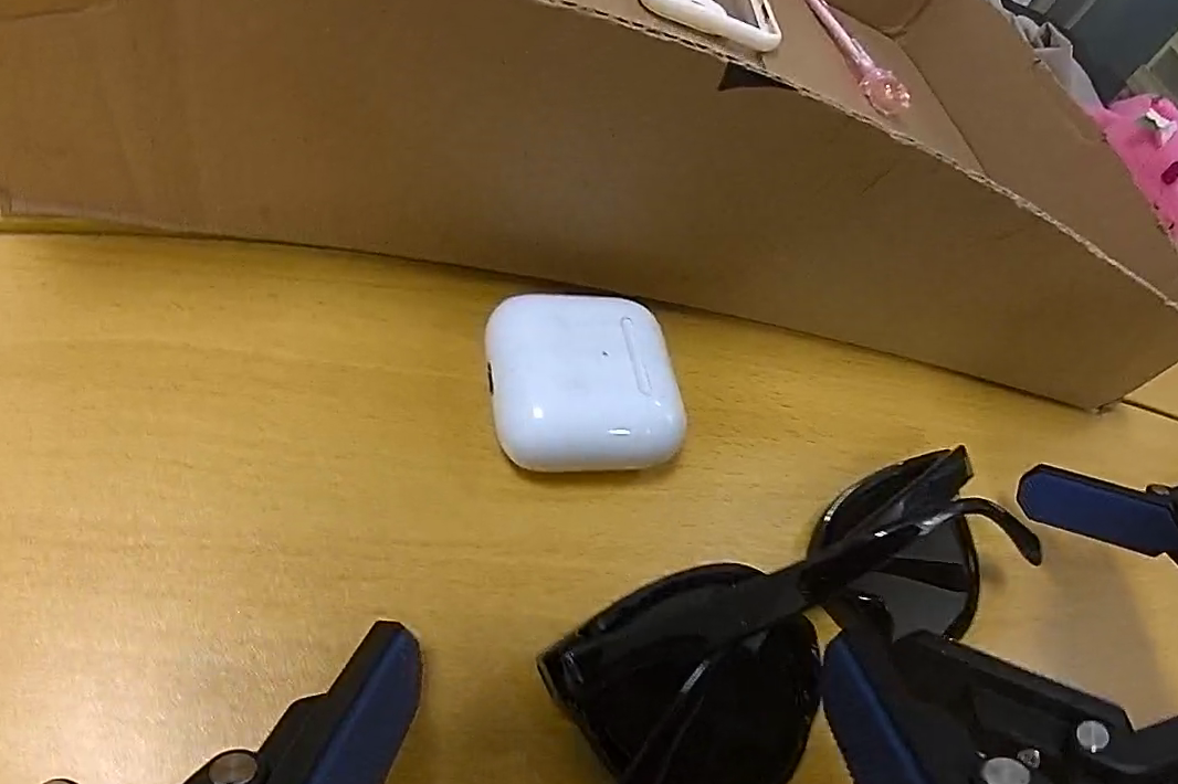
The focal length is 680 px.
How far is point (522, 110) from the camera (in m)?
0.12
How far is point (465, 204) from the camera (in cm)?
13.9
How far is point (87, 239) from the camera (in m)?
0.13
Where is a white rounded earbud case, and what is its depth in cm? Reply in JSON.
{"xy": [585, 399], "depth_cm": 13.8}
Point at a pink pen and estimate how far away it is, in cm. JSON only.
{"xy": [861, 56], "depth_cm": 31.6}
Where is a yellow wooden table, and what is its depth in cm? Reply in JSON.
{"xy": [65, 459], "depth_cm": 10.4}
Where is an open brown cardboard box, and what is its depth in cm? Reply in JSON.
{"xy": [507, 150], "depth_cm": 12.5}
